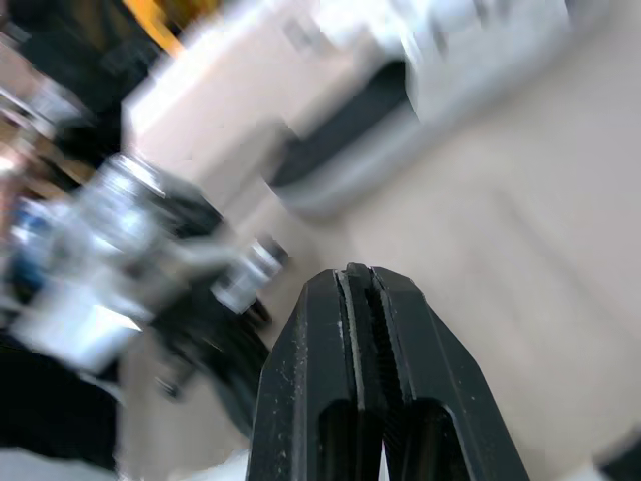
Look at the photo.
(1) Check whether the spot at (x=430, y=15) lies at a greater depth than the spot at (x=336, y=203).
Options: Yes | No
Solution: No
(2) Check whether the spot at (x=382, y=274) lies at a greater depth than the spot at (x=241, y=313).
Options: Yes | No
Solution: No
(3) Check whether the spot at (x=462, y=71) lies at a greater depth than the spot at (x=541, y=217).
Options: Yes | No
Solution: Yes
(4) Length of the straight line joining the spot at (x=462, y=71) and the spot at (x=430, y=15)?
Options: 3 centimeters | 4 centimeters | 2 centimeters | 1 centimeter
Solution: 4 centimeters
